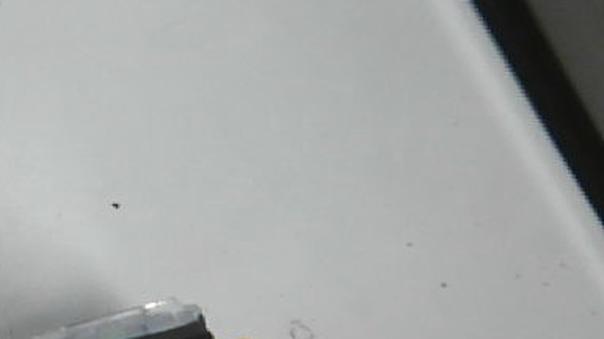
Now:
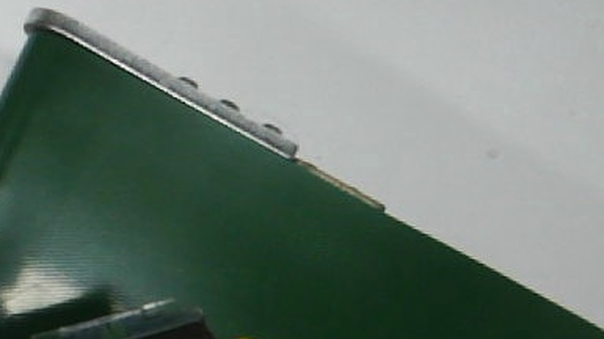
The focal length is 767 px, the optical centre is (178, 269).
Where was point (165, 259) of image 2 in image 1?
out of view
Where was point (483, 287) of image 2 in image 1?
out of view
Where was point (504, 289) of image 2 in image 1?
out of view
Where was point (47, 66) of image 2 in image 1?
out of view
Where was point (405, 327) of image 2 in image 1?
out of view
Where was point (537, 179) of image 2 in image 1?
out of view
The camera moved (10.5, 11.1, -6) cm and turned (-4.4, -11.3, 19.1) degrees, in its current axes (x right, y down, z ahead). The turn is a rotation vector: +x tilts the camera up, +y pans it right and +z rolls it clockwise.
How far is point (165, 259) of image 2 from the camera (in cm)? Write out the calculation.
Match in image 1: out of view, so can't triangulate
Depth ≈ 21.0 cm
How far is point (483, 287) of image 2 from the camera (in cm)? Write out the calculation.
Match in image 1: out of view, so can't triangulate
Depth ≈ 23.2 cm
